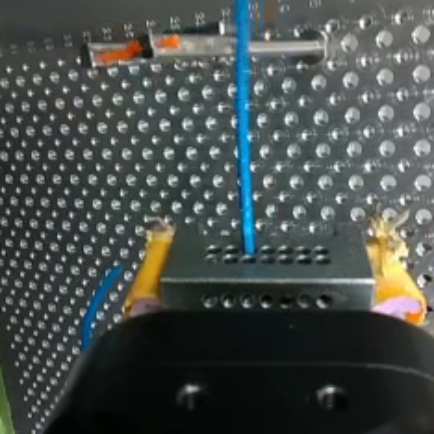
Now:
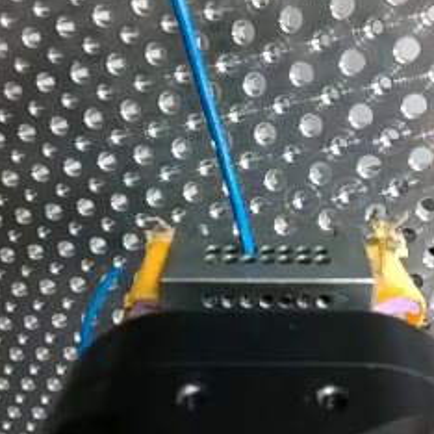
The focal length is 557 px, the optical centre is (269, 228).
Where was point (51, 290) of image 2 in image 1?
hidden
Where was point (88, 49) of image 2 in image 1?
[207, 200]
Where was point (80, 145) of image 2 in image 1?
hidden
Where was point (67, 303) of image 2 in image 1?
hidden
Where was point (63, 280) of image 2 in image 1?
hidden
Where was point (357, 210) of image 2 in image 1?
hidden
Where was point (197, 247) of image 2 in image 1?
on the gripper
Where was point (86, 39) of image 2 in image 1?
[207, 195]
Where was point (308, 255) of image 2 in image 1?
on the gripper
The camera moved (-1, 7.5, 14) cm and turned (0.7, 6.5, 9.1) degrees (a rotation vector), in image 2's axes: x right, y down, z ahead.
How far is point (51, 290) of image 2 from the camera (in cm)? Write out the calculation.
Same point in image 1: hidden, so can't triangulate
Depth ≈ 30.3 cm
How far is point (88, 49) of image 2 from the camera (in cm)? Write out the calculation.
Same point in image 1: (207, 200)
Lens distortion: small
With the camera's turn undone = (207, 200) rotated by (-0.7, -6.5, -9.1) degrees = (139, 222)
Shift in y = 222 - 49 = 173 px
Pixels from centre = 222 - 228 = -6 px
Depth = (focal length × move down - pixels from centre × move ahead) / shift = (557 × 7.5 - (-6) × 14) / 173 = (4177.5 - (-84)) / 173 = 4261.5 / 173 = 24.6 cm
